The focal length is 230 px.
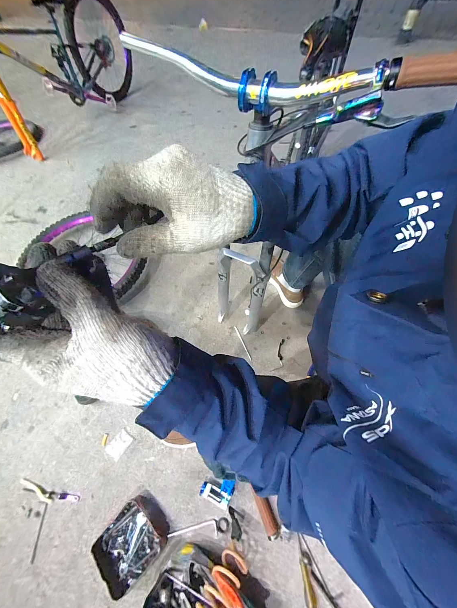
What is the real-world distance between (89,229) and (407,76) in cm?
142.7

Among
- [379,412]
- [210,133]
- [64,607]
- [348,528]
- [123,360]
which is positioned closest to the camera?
[123,360]

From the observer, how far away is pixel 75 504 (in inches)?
28.06

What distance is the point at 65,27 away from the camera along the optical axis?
5.011 feet

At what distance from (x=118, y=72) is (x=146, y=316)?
7.731ft

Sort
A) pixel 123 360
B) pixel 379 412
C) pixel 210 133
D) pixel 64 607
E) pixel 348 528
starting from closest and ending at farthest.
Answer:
pixel 123 360 → pixel 348 528 → pixel 379 412 → pixel 64 607 → pixel 210 133

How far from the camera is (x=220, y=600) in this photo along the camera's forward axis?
1.918 ft

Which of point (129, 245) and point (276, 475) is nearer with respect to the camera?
point (129, 245)

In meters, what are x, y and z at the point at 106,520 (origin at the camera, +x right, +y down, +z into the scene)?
(-0.355, 0.633, 0.682)

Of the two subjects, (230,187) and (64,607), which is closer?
(230,187)

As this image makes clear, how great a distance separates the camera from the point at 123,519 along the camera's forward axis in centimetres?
68.2

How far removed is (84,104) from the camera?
1.802m

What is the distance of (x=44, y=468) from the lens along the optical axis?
755 mm

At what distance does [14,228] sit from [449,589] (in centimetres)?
182.3

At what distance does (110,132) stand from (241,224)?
7.358 ft

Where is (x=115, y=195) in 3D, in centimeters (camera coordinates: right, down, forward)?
(-9.1, -8.8, 18.4)

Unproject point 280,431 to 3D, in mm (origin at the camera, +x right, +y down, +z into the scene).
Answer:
(57, 142, 263)

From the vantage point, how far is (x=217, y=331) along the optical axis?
985mm

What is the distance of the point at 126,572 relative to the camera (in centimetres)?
63.2

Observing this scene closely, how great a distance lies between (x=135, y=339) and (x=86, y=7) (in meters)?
2.667

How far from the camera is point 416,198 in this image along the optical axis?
9.44 inches

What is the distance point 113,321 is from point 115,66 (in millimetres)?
2814
